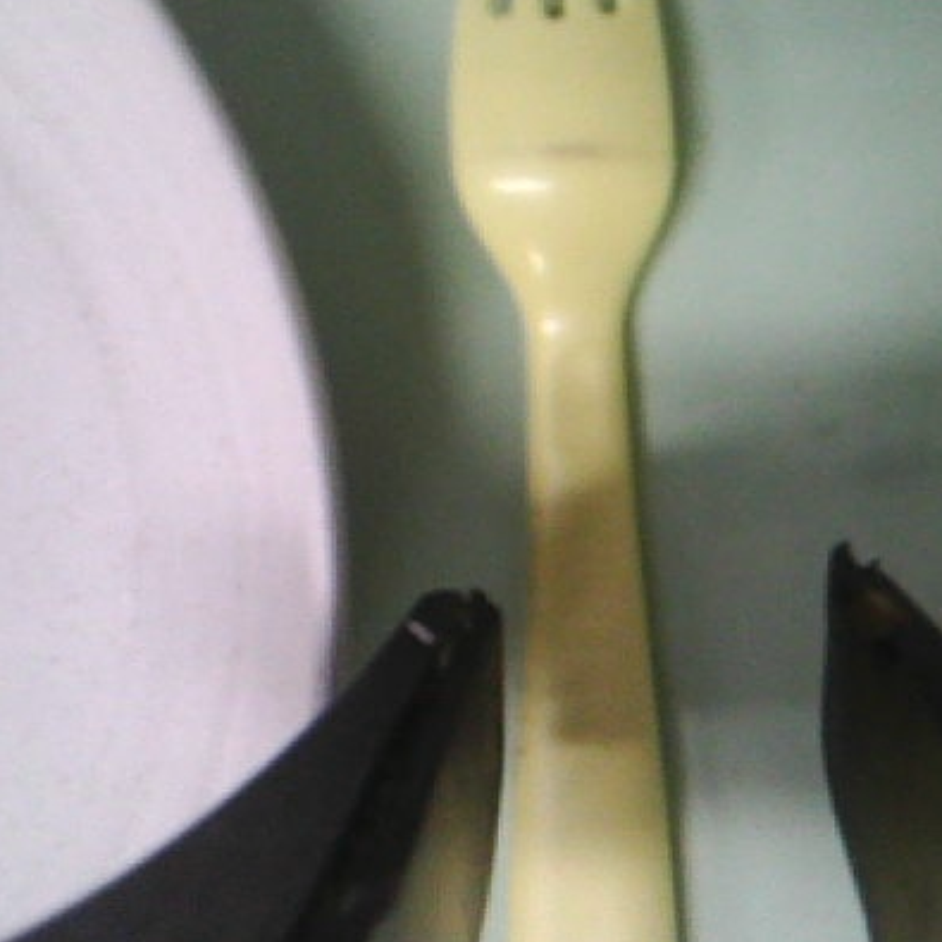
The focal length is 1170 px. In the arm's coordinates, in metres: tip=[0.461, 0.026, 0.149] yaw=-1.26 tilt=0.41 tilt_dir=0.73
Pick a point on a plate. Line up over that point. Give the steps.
Plate: at (108, 509)
Spot straight below the gripper: (707, 605)
Offset right in the image ≈ -0.079 m
Offset up in the image ≈ 0.013 m
Image right, in the arm's axes = (cos(yaw), sin(yaw)) = (cos(-1.26), sin(-1.26)) = (0.306, -0.952)
Image up, in the arm's axes = (-sin(yaw), cos(yaw)) = (0.952, 0.306)
Move = offset right · image right + offset up · image up = -0.079 · (0.306, -0.952) + 0.013 · (0.952, 0.306) = (-0.012, 0.079) m
Goal = tip + move = (0.461, 0.026) + (-0.012, 0.079) = (0.449, 0.105) m
Length of the move = √((-0.012)² + 0.079²) = 0.080 m
Lined up before moving (within 0.02 m)? 0.080 ≥ 0.02, so no
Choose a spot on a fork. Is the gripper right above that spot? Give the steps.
Fork: at (559, 67)
Spot straight below the gripper: (707, 605)
Offset right in the image ≈ -0.015 m
Offset up in the image ≈ 0.067 m
Image right, in the arm's axes = (cos(yaw), sin(yaw)) = (cos(-1.26), sin(-1.26)) = (0.306, -0.952)
Image up, in the arm's axes = (-sin(yaw), cos(yaw)) = (0.952, 0.306)
Move = offset right · image right + offset up · image up = -0.015 · (0.306, -0.952) + 0.067 · (0.952, 0.306) = (0.059, 0.035) m
Goal = tip + move = (0.461, 0.026) + (0.059, 0.035) = (0.520, 0.061) m
Length of the move = √(0.059² + 0.035²) = 0.069 m
Lined up (within 0.02 m)? 0.069 ≥ 0.02, so no
